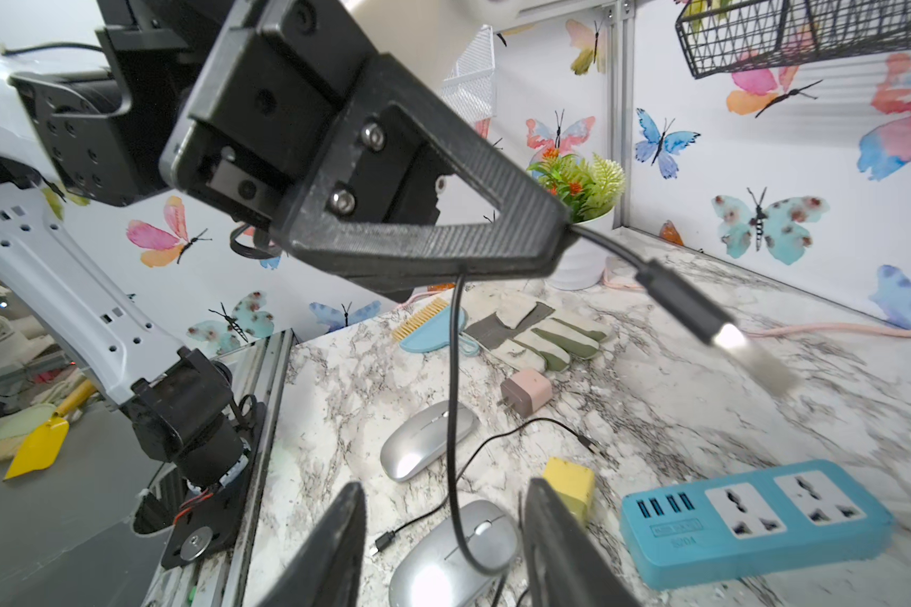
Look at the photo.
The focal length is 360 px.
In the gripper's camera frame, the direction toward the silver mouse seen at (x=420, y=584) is down.
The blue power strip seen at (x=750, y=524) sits 276 millimetres from the gripper's fingertips.
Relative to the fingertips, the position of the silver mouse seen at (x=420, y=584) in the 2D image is lower.
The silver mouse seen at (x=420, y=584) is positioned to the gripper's left.
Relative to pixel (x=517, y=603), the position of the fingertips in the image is higher.
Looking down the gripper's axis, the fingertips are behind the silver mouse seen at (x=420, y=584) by 89 millimetres.
